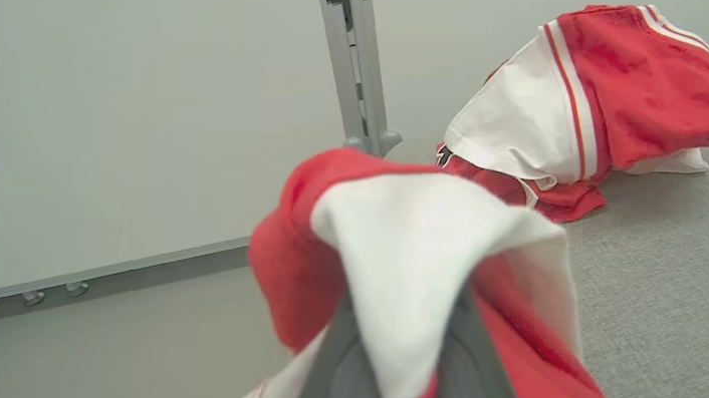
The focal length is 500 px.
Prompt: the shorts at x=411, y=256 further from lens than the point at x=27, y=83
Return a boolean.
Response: False

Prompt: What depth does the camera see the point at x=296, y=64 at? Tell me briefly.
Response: The point at x=296, y=64 sits 81.8cm from the camera.

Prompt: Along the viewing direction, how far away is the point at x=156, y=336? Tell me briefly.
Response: The depth of the point at x=156, y=336 is 87.5cm.

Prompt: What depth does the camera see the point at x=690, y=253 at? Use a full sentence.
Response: Relative to the camera, the point at x=690, y=253 sits at a depth of 31.3cm.

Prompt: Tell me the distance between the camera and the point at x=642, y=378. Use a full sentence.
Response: The distance between the camera and the point at x=642, y=378 comes out to 25.2cm.

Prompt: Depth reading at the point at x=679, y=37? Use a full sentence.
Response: Relative to the camera, the point at x=679, y=37 sits at a depth of 34.0cm.

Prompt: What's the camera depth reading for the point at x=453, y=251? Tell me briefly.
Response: The camera is separated from the point at x=453, y=251 by 8.6cm.

